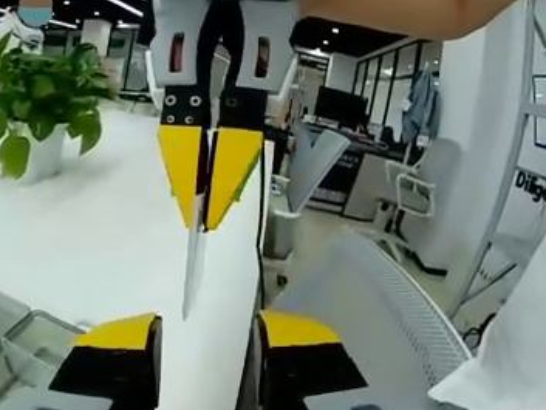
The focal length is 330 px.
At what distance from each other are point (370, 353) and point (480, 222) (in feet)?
6.93

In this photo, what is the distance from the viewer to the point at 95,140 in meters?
0.60

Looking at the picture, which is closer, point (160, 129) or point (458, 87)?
point (160, 129)

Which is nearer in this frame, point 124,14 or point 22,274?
point 22,274

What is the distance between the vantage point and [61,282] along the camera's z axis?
0.32 meters

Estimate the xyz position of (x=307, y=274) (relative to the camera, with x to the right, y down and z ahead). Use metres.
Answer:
(0.039, 0.076, 0.351)

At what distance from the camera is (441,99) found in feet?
7.94

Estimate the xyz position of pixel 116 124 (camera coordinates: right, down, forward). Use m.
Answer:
(-0.702, -0.362, 1.322)

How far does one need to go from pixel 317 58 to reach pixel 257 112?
227.33 inches

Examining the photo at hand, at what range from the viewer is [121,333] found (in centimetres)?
8.6

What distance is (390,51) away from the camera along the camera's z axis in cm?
490.3

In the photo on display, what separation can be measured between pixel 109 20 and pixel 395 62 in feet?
16.43

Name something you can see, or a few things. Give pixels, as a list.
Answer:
- divider (191,266)

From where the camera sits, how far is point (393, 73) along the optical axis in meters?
4.85

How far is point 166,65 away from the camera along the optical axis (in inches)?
5.62

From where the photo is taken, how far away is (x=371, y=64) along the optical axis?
5332 mm

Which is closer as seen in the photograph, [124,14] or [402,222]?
[402,222]

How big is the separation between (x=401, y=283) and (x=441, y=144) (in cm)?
250.4
